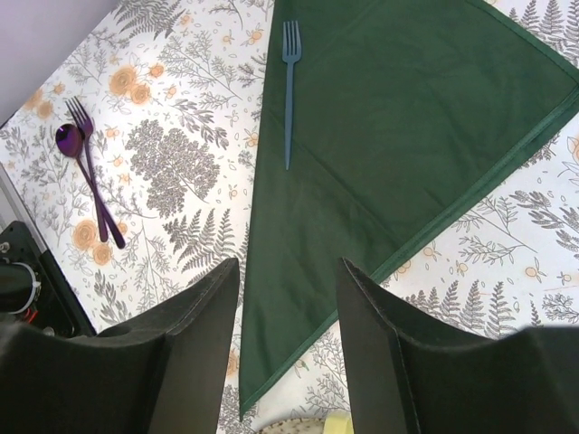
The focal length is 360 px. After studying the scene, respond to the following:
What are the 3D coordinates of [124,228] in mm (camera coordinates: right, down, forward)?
(-209, 9, 448)

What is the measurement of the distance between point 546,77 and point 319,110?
0.22 m

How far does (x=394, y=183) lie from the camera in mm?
362

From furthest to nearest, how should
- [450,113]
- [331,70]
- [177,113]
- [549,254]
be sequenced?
[177,113] > [331,70] > [450,113] > [549,254]

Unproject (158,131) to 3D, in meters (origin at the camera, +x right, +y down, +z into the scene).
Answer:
(-0.171, -0.117, 0.461)

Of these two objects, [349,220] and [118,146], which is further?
[118,146]

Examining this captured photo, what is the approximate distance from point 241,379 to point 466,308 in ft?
0.76

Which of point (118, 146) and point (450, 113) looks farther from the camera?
point (118, 146)

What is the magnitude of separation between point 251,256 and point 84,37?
1.550 ft

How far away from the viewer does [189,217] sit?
0.42 m

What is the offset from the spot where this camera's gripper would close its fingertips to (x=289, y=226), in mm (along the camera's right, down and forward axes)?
(2, -13, 236)

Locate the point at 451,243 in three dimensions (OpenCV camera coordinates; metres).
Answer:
(0.155, 0.022, 0.339)

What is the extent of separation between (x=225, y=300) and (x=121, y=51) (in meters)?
0.53

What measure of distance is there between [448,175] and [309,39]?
22.9 cm

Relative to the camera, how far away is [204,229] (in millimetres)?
416

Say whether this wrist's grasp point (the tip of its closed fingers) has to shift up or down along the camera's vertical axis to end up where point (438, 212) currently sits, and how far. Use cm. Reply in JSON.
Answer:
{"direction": "up", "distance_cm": 2.7}

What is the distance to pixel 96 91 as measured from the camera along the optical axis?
0.51 meters

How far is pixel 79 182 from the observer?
484 mm

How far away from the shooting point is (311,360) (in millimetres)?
355

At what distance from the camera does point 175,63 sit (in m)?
0.48

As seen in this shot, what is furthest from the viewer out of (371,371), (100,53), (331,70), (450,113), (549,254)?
(100,53)

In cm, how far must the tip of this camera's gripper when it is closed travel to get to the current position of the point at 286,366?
24.3

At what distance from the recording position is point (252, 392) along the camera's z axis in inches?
14.13

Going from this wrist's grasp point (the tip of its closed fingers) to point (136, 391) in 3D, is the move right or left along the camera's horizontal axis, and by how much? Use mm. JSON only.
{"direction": "left", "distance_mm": 23}

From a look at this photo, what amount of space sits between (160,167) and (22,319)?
0.27 metres

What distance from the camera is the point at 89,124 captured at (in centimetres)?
49.5
